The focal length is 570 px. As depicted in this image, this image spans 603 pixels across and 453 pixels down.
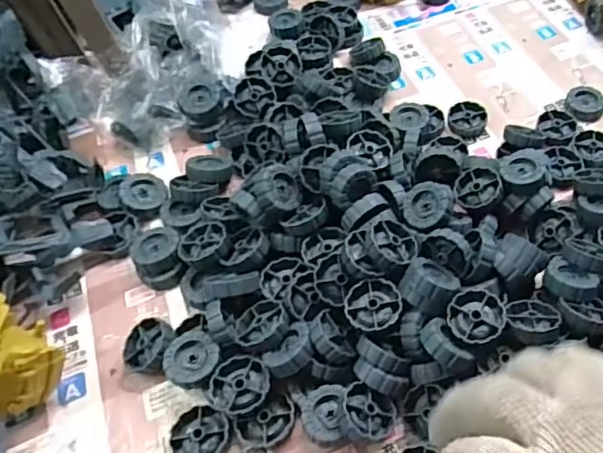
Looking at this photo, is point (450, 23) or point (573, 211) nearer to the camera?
point (573, 211)

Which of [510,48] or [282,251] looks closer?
[282,251]

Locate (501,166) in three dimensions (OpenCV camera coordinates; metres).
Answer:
(0.165, -0.050, 0.446)

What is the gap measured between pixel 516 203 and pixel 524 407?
0.235 metres

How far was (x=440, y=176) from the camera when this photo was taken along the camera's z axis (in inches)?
18.65

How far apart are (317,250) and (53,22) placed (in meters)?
0.319

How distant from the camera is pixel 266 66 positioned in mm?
567

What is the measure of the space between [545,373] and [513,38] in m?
0.460

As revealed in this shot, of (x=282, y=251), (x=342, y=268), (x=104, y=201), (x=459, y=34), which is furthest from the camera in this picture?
(x=459, y=34)

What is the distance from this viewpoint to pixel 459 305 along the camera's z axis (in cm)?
37.9

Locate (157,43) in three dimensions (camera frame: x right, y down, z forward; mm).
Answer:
(-141, -189, 629)

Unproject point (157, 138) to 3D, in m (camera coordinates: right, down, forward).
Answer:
(-0.129, -0.083, 0.575)

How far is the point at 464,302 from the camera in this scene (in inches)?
14.96

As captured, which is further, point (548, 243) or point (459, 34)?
point (459, 34)

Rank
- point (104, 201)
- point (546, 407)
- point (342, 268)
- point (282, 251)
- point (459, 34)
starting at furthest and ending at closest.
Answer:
1. point (459, 34)
2. point (104, 201)
3. point (282, 251)
4. point (342, 268)
5. point (546, 407)

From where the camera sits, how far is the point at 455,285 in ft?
1.282

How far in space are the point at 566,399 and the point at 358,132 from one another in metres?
0.307

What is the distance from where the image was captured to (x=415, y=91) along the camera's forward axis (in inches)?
22.68

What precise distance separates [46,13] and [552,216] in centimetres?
46.9

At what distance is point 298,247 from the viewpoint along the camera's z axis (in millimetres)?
457

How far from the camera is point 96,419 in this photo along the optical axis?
44.3 centimetres

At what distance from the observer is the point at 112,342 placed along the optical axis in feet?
1.559

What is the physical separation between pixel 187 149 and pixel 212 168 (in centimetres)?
5.3
